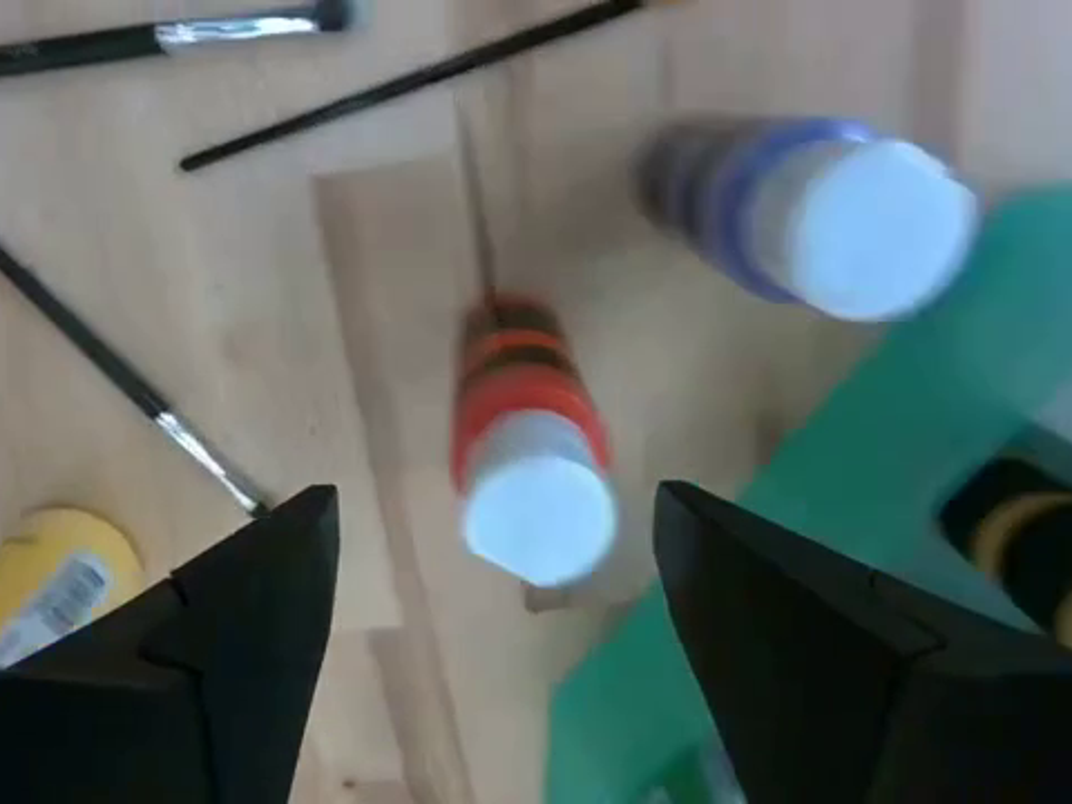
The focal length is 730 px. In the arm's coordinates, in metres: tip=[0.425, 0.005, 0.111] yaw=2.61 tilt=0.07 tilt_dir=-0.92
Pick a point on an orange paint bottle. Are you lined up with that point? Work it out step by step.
Orange paint bottle: pixel (521, 447)
Where the gripper would land: (516, 474)
Offset right in the picture ≈ 0.001 m
Offset up in the picture ≈ 0.003 m
Picture right, in the arm's axes = (cos(yaw), sin(yaw)) = (cos(2.61), sin(2.61)) = (-0.862, 0.507)
Picture up, in the arm's axes = (-sin(yaw), cos(yaw)) = (-0.507, -0.862)
Move = offset right * picture right + offset up * picture up = 0.001 * (-0.862, 0.507) + 0.003 * (-0.507, -0.862) = (-0.002, -0.002) m
Goal = tip + move = (0.425, 0.005) + (-0.002, -0.002) = (0.423, 0.003) m
Length of the move = sqrt((-0.002)^2 + (-0.002)^2) = 0.003 m
Lined up (within 0.02 m)? 0.003 < 0.02, so yes
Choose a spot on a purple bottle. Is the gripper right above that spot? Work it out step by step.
Purple bottle: pixel (807, 206)
Where the gripper would land: (516, 474)
Offset right in the picture ≈ 0.041 m
Offset up in the picture ≈ 0.045 m
Picture right, in the arm's axes = (cos(yaw), sin(yaw)) = (cos(2.61), sin(2.61)) = (-0.862, 0.507)
Picture up, in the arm's axes = (-sin(yaw), cos(yaw)) = (-0.507, -0.862)
Move = offset right * picture right + offset up * picture up = 0.041 * (-0.862, 0.507) + 0.045 * (-0.507, -0.862) = (-0.058, -0.018) m
Goal = tip + move = (0.425, 0.005) + (-0.058, -0.018) = (0.367, -0.013) m
Length of the move = sqrt((-0.058)^2 + (-0.018)^2) = 0.061 m
Lined up (within 0.02 m)? 0.061 >= 0.02, so no
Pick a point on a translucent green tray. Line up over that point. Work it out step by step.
Translucent green tray: pixel (986, 336)
Where the gripper would land: (516, 474)
Offset right in the picture ≈ 0.114 m
Offset up in the picture ≈ 0.010 m
Picture right, in the arm's axes = (cos(yaw), sin(yaw)) = (cos(2.61), sin(2.61)) = (-0.862, 0.507)
Picture up, in the arm's axes = (-sin(yaw), cos(yaw)) = (-0.507, -0.862)
Move = offset right * picture right + offset up * picture up = 0.114 * (-0.862, 0.507) + 0.010 * (-0.507, -0.862) = (-0.103, 0.049) m
Goal = tip + move = (0.425, 0.005) + (-0.103, 0.049) = (0.322, 0.054) m
Length of the move = sqrt((-0.103)^2 + 0.049^2) = 0.114 m
Lined up to begin with (within 0.02 m)? 0.114 >= 0.02, so no
